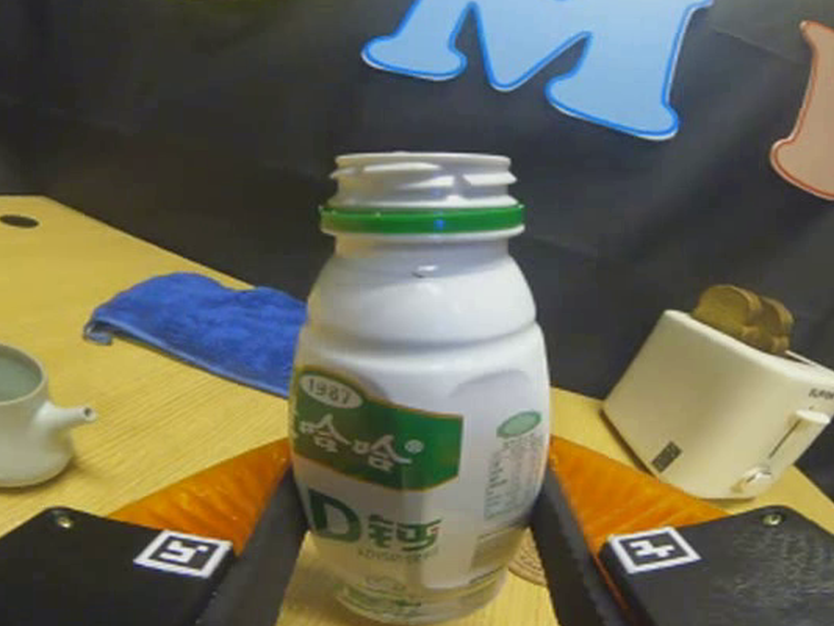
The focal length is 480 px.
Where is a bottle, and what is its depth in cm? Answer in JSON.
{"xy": [421, 376], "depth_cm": 8.3}
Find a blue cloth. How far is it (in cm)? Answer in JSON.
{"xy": [227, 329], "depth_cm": 38.2}
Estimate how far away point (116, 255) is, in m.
0.510
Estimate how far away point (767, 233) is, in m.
0.417
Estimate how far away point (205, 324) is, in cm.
37.5
